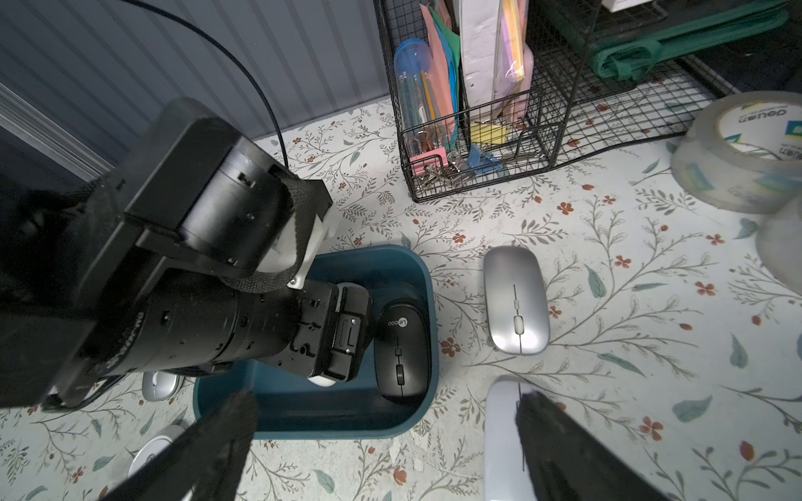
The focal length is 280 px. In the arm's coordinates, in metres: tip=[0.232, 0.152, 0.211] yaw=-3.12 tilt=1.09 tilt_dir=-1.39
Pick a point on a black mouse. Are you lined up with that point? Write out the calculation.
Black mouse: at (402, 357)
Spot straight below the gripper: (453, 435)
Error right in the picture ≈ -0.039 m
Error up in the picture ≈ 0.058 m
Picture right, in the arm's axes = (cos(yaw), sin(yaw)) = (cos(-3.12), sin(-3.12)) = (-1.000, -0.022)
Picture up, in the arm's axes = (-sin(yaw), cos(yaw)) = (0.022, -1.000)
Move = error right × picture right + error up × picture up = -0.039 × (-1.000, -0.022) + 0.058 × (0.022, -1.000) = (0.040, -0.057) m
Target = tip + move = (0.232, 0.152) + (0.040, -0.057) = (0.272, 0.095) m
Length of the move = √(0.040² + (-0.057)²) = 0.070 m
Lined up (within 0.02 m)? 0.070 ≥ 0.02, so no
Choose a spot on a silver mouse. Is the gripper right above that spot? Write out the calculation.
Silver mouse: at (513, 279)
Spot straight below the gripper: (453, 435)
Error right in the picture ≈ 0.078 m
Error up in the picture ≈ 0.125 m
Picture right, in the arm's axes = (cos(yaw), sin(yaw)) = (cos(-3.12), sin(-3.12)) = (-1.000, -0.022)
Picture up, in the arm's axes = (-sin(yaw), cos(yaw)) = (0.022, -1.000)
Move = error right × picture right + error up × picture up = 0.078 × (-1.000, -0.022) + 0.125 × (0.022, -1.000) = (-0.075, -0.127) m
Target = tip + move = (0.232, 0.152) + (-0.075, -0.127) = (0.157, 0.025) m
Length of the move = √((-0.075)² + (-0.127)²) = 0.147 m
Lined up (within 0.02 m)? 0.147 ≥ 0.02, so no
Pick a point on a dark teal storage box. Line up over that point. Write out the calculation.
Dark teal storage box: at (305, 411)
Spot straight below the gripper: (453, 435)
Error right in the picture ≈ -0.154 m
Error up in the picture ≈ 0.019 m
Picture right, in the arm's axes = (cos(yaw), sin(yaw)) = (cos(-3.12), sin(-3.12)) = (-1.000, -0.022)
Picture up, in the arm's axes = (-sin(yaw), cos(yaw)) = (0.022, -1.000)
Move = error right × picture right + error up × picture up = -0.154 × (-1.000, -0.022) + 0.019 × (0.022, -1.000) = (0.154, -0.016) m
Target = tip + move = (0.232, 0.152) + (0.154, -0.016) = (0.386, 0.136) m
Length of the move = √(0.154² + (-0.016)²) = 0.155 m
Lined up already (within 0.02 m)? 0.155 ≥ 0.02, so no
